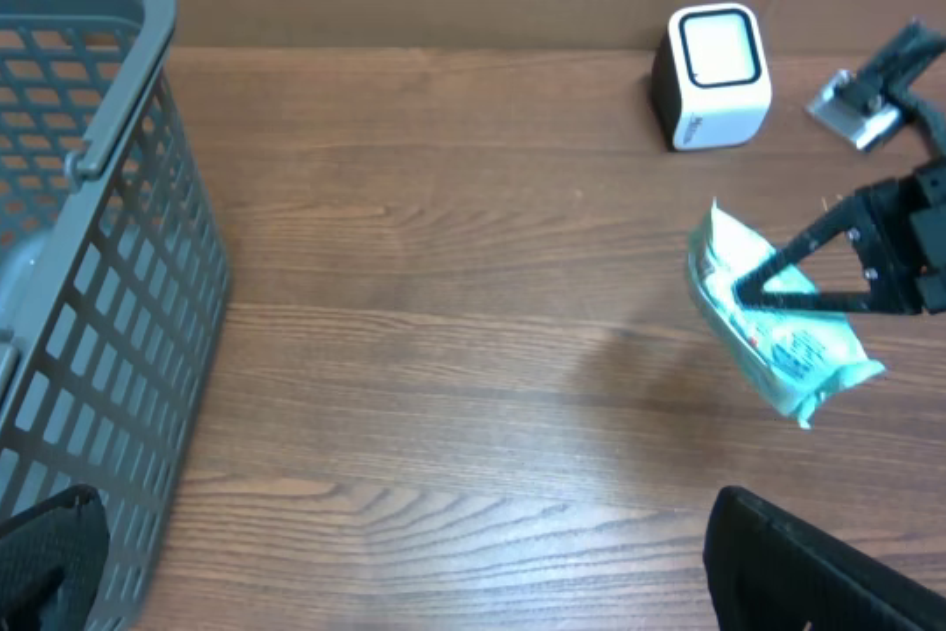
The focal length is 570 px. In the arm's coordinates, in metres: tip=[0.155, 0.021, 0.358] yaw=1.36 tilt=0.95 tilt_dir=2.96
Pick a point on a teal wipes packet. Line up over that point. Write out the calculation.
Teal wipes packet: pixel (797, 349)
Going straight down, the gripper lands at: (412, 599)
Gap right in the picture ≈ 0.218 m
Gap up in the picture ≈ 0.119 m
Picture right, in the arm's axes = (cos(yaw), sin(yaw)) = (cos(1.36), sin(1.36)) = (0.209, 0.978)
Picture up, in the arm's axes = (-sin(yaw), cos(yaw)) = (-0.978, 0.209)
Move = gap right × picture right + gap up × picture up = 0.218 × (0.209, 0.978) + 0.119 × (-0.978, 0.209) = (-0.071, 0.238) m
Target = tip + move = (0.155, 0.021) + (-0.071, 0.238) = (0.084, 0.259) m
Length of the move = √((-0.071)² + 0.238²) = 0.248 m
Lined up to begin with (within 0.02 m)? 0.248 ≥ 0.02, so no
